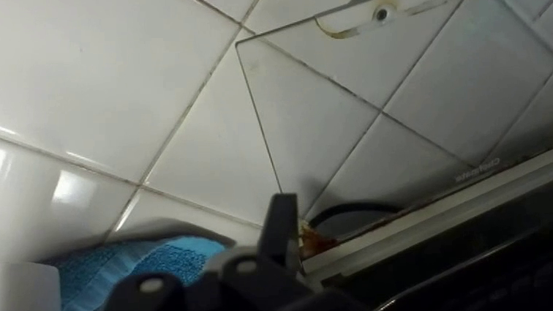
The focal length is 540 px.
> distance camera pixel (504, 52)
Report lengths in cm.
35.2 cm
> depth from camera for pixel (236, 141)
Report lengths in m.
0.331 m
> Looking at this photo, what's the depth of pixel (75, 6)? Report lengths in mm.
268 mm
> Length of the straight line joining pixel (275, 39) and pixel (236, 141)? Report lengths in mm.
67 mm
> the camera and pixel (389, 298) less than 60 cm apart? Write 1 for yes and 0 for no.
1
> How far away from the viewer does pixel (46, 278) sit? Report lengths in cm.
28.2 cm
